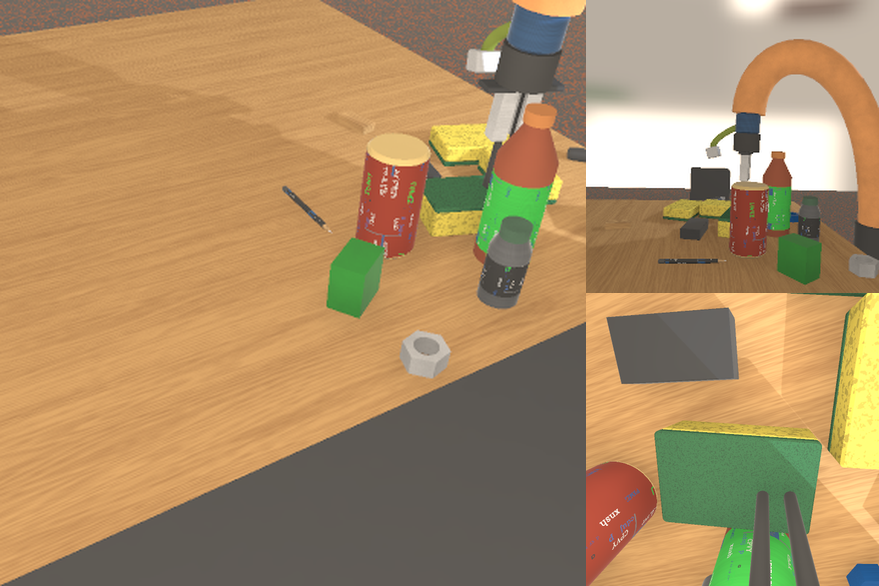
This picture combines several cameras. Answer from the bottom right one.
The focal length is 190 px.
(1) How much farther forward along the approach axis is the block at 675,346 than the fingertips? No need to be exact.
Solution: 3 centimetres
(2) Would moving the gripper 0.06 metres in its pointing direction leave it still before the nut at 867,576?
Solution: No
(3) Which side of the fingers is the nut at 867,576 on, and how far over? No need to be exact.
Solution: Right: 8 centimetres
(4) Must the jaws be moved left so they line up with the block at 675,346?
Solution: Yes
